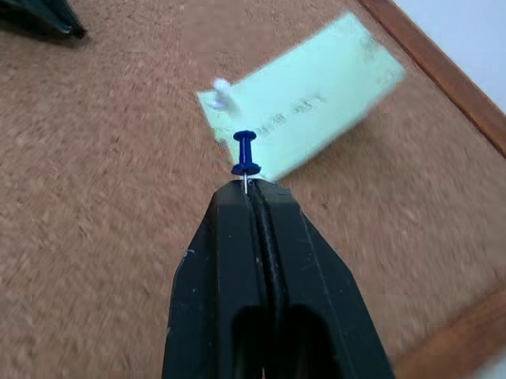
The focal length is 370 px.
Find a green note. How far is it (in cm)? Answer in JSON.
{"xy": [299, 101], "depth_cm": 16.2}
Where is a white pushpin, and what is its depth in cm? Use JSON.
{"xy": [221, 99], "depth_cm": 16.5}
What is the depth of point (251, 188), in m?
0.094
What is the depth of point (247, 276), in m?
0.063
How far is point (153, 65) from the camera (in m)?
0.171
